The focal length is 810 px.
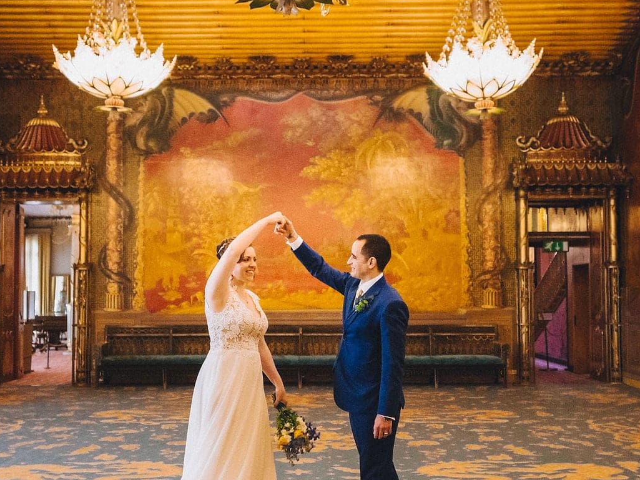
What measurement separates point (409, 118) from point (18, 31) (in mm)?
6112

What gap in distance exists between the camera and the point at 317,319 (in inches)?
492

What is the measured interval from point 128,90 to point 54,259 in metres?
16.1

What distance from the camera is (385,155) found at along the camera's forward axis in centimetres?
1288

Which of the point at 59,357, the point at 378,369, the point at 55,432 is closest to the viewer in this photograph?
the point at 378,369

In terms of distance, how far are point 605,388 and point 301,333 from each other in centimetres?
452

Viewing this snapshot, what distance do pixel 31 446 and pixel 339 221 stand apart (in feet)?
21.7

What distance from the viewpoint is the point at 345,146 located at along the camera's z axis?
1289cm

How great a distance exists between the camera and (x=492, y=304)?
41.5ft

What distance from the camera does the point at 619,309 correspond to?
12.6 m

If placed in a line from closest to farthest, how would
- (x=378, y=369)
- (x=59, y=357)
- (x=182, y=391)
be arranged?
(x=378, y=369) < (x=182, y=391) < (x=59, y=357)

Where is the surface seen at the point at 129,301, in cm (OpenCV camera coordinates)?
(-298, 96, 1260)

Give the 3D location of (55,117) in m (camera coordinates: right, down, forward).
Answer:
(-4.20, -1.95, 12.85)

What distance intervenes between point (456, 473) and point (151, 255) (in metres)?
7.68

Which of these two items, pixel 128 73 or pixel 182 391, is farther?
pixel 182 391

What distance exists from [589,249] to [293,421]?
34.9 feet

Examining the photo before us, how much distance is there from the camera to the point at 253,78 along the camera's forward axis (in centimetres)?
1301

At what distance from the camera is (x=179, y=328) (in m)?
12.5

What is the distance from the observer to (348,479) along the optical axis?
19.2ft

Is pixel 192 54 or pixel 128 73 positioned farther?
pixel 192 54

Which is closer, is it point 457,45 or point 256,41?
point 457,45

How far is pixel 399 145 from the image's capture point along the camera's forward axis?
1289 cm

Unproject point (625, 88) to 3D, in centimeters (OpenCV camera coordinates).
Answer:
(469, -232, 1263)
